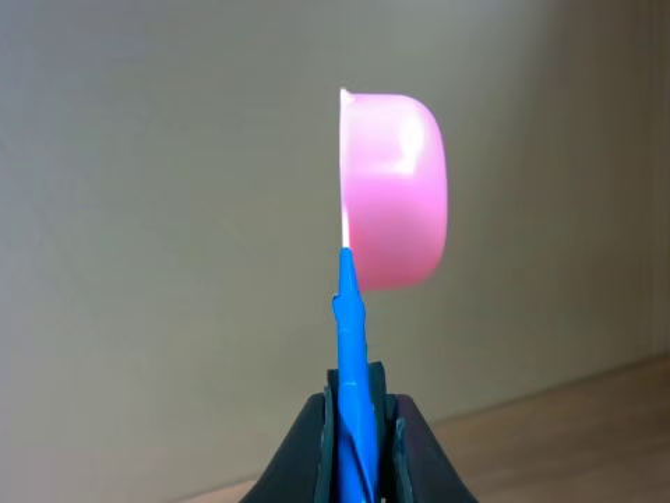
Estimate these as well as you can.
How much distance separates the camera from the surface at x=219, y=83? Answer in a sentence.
Along the camera's viewing axis, the surface at x=219, y=83 is 46.9 centimeters out.
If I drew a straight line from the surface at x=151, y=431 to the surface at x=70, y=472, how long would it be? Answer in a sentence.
The estimated distance from the surface at x=70, y=472 to the surface at x=151, y=431 is 14.4 centimeters.
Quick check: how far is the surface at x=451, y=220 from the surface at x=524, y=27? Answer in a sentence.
distance from the surface at x=451, y=220 to the surface at x=524, y=27 is roughly 22.2 centimeters
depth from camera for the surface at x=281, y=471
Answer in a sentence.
In camera coordinates, the surface at x=281, y=471 has a depth of 6.3 centimeters.
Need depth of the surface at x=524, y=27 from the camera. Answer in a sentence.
The surface at x=524, y=27 appears at a camera distance of 45.9 centimeters.
